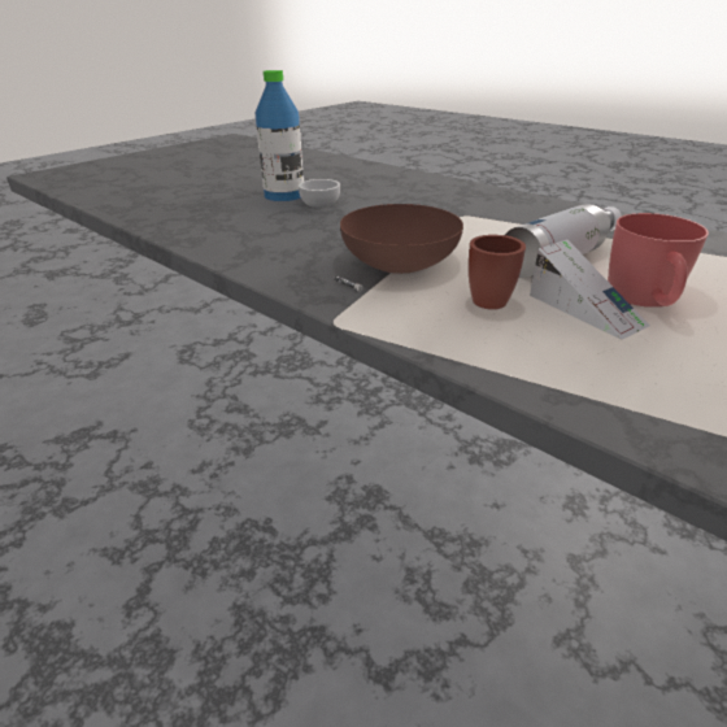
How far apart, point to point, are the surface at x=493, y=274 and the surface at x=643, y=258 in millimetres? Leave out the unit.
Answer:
149
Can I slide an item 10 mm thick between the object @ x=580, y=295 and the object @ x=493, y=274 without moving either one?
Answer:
Yes
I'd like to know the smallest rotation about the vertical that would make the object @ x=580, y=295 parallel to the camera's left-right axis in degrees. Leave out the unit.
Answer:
56
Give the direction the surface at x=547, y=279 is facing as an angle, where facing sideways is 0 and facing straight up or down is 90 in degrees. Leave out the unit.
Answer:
0
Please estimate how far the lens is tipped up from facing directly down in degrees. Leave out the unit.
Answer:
56
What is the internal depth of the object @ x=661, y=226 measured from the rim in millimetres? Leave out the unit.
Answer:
71
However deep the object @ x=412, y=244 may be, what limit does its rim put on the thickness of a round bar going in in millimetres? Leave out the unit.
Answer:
142
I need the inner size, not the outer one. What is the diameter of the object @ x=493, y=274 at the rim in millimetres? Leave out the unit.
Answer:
46
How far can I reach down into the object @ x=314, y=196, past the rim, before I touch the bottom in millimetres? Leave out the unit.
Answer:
25
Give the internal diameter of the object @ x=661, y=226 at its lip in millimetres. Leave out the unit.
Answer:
81
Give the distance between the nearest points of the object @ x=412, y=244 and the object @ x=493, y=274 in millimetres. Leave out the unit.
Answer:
38
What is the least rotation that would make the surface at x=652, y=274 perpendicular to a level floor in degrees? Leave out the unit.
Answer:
6
